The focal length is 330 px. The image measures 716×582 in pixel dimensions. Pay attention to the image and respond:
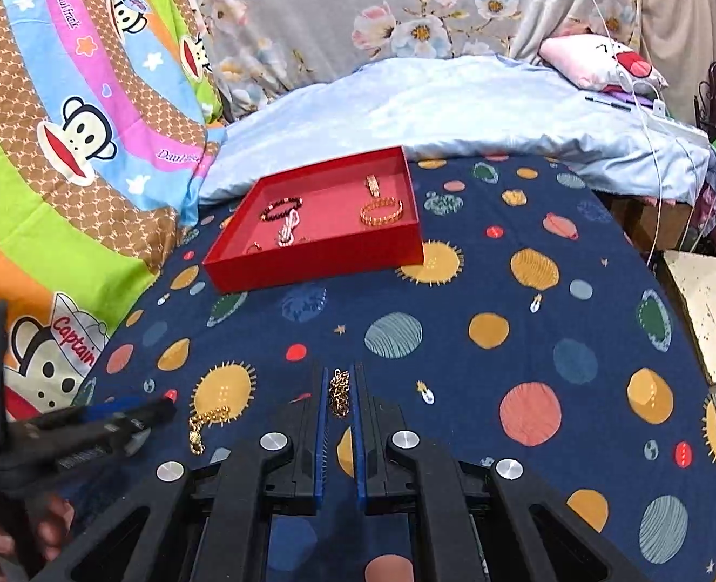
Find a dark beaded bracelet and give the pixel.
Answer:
[280,209]

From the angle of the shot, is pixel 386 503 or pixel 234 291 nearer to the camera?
pixel 386 503

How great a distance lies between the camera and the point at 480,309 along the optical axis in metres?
0.278

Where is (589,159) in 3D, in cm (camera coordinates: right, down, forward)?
(42.0, -23.6, 46.2)

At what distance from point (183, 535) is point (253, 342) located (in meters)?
0.270

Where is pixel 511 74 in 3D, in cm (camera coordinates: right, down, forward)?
(52.9, -72.5, 87.0)

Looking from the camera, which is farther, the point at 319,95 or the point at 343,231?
the point at 319,95

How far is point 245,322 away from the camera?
33.7 cm

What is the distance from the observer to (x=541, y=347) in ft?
0.770

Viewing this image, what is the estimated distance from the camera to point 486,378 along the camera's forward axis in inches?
9.07

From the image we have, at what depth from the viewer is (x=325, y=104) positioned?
93.1 centimetres

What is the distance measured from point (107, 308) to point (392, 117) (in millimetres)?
655

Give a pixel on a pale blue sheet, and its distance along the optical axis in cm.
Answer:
[446,104], 67.9 cm

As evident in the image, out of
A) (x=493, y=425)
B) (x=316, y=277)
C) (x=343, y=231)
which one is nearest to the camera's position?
(x=493, y=425)

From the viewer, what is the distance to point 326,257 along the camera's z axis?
1.102ft

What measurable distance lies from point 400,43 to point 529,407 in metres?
1.269

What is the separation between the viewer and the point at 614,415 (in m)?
0.174

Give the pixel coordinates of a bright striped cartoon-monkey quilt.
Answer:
(13, 147)

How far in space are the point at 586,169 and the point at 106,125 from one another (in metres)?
0.972

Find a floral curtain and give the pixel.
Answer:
[392,1]

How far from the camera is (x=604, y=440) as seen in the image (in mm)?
165

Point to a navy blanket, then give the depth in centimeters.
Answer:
(473, 363), 24.2 centimeters

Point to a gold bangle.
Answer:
(381, 213)
